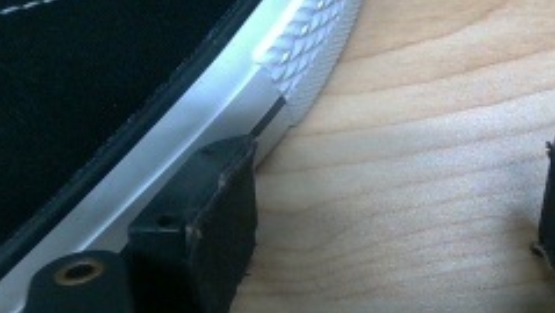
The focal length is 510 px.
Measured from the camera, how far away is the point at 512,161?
0.357 feet

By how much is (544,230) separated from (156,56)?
0.079 metres

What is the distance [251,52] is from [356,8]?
40mm

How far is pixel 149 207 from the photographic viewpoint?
0.227 ft

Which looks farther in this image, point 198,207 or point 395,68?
point 395,68

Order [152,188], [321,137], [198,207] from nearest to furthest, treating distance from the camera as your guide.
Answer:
[198,207] < [152,188] < [321,137]

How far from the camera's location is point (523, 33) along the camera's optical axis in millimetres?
125

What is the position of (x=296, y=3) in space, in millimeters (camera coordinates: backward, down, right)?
(-100, -30, 4)

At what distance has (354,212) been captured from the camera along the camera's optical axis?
0.108 metres

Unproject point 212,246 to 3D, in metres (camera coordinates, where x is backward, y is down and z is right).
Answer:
(-0.071, 0.012, -0.009)

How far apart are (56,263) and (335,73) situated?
0.081 meters

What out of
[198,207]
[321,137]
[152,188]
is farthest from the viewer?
[321,137]

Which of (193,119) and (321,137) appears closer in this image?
(193,119)

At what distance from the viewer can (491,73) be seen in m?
0.121

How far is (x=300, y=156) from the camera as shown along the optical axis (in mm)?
117

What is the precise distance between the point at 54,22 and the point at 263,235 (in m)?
0.055

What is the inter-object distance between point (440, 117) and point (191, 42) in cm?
6.0

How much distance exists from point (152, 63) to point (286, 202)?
0.136 ft

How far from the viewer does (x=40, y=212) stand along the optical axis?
82 mm

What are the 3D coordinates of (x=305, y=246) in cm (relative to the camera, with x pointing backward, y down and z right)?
(-10.6, 1.9, 0.6)

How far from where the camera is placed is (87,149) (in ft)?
0.279

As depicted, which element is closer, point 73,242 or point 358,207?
point 73,242

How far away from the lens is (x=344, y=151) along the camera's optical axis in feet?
0.380
